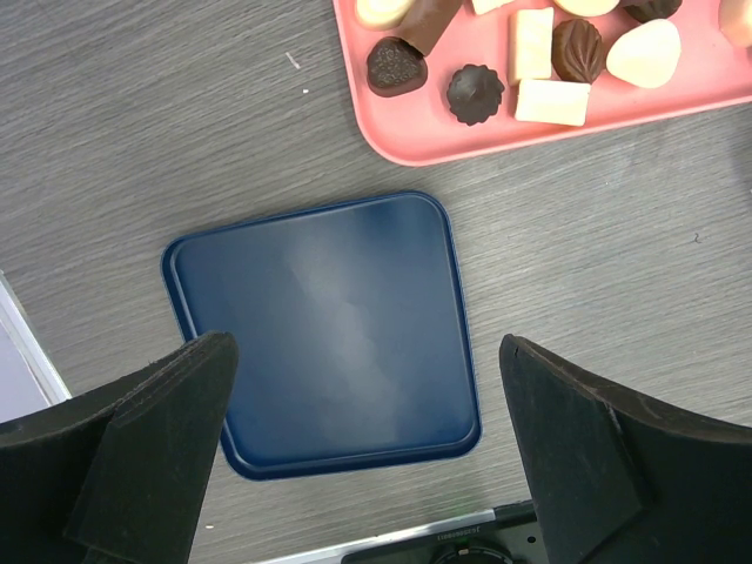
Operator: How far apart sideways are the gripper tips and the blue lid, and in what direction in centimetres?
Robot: left: 3
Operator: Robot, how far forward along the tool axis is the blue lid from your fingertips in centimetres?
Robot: 9
